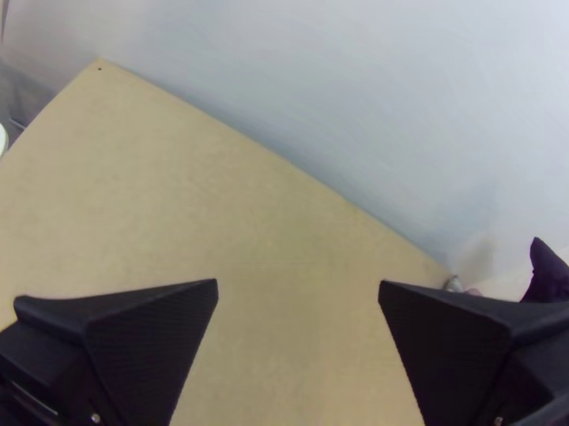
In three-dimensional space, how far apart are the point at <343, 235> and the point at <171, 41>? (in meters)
0.47 meters
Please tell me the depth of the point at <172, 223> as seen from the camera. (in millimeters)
345 millimeters
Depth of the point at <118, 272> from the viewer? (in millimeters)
279 millimeters
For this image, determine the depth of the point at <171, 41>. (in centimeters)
35 centimeters
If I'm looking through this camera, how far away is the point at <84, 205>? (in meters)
0.28 meters
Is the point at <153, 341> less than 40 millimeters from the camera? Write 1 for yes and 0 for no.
0
